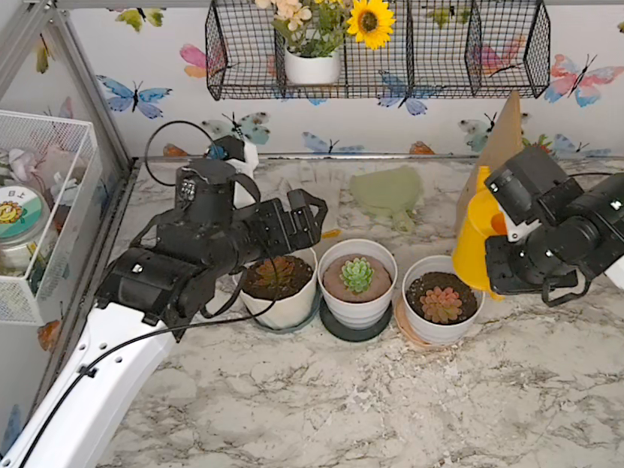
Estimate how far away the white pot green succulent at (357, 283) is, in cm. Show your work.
Edges: (357, 237), (357, 329)
Physical size ≈ 15.2 cm
Size in the image = 329 - 237 = 92 px
Focal length ≈ 570 px
Distance = focal length · physical size / size in the image = 570 · 15.2 / 92 = 94.2 cm
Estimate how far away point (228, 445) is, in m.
0.85
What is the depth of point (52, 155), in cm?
80.0
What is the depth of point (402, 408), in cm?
89.2
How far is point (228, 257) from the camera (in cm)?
58.5
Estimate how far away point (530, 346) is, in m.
0.96
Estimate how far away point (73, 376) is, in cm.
44.3
